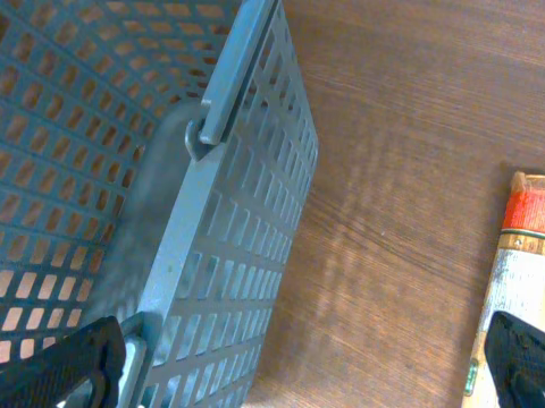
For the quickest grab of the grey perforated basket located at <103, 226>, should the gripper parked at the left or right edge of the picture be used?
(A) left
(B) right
A

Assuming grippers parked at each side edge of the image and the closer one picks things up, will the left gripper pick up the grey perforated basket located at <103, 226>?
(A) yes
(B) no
A

